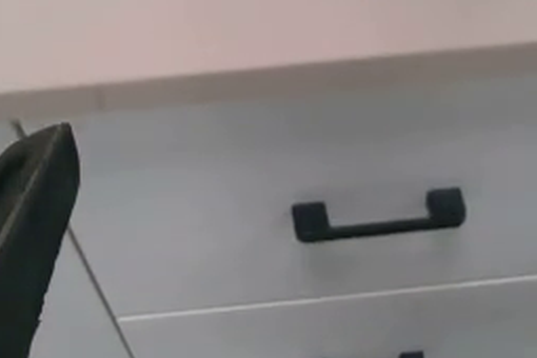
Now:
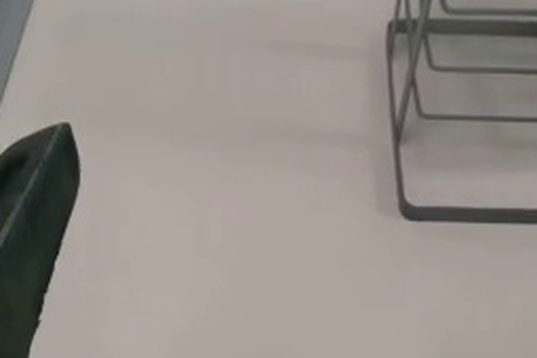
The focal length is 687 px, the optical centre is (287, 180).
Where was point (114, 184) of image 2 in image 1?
out of view
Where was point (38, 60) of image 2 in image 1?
out of view
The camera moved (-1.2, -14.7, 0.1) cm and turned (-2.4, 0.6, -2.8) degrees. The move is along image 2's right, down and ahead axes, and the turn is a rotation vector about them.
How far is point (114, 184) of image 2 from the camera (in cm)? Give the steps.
In image 1: out of view, so can't triangulate
Depth ~ 34.1 cm
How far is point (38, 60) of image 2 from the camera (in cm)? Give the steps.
In image 1: out of view, so can't triangulate
Depth ~ 40.4 cm
